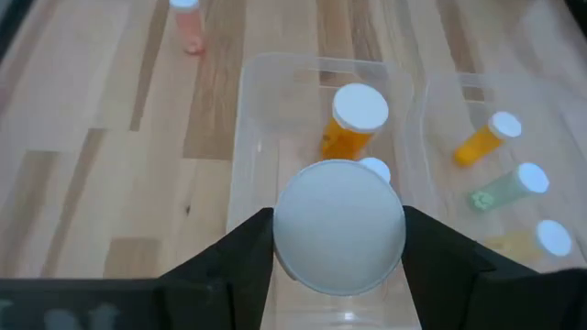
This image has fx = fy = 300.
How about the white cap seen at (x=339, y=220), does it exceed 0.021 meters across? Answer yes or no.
yes
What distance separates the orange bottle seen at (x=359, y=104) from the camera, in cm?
23.6 centimeters
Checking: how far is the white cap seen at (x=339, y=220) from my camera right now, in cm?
9.8 centimeters
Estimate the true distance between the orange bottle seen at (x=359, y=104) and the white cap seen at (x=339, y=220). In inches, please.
6.2 inches
